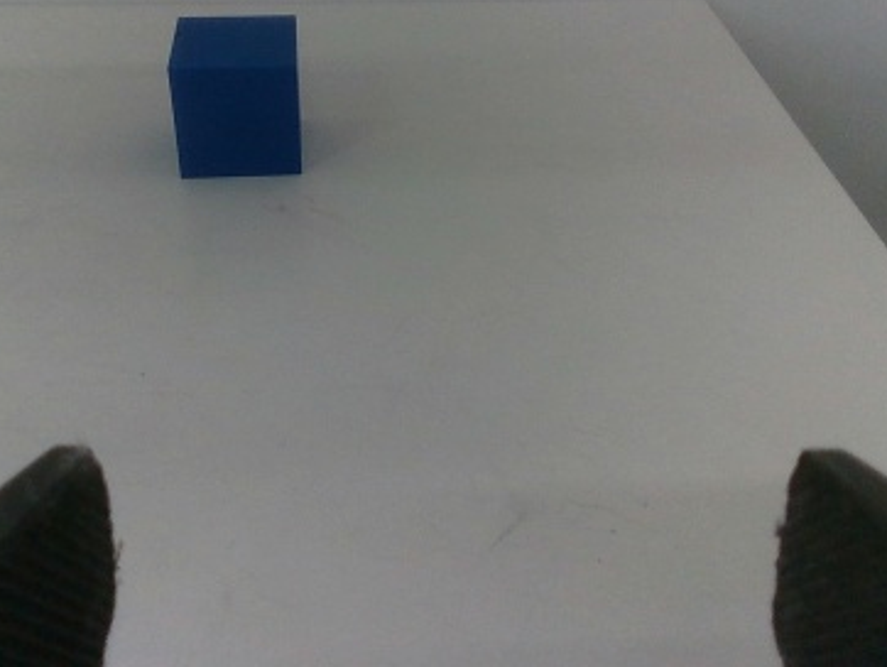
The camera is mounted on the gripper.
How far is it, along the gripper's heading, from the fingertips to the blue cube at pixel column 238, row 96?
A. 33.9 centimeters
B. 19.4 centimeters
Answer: A.
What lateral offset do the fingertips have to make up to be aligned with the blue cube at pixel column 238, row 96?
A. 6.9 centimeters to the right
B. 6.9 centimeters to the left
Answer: B.
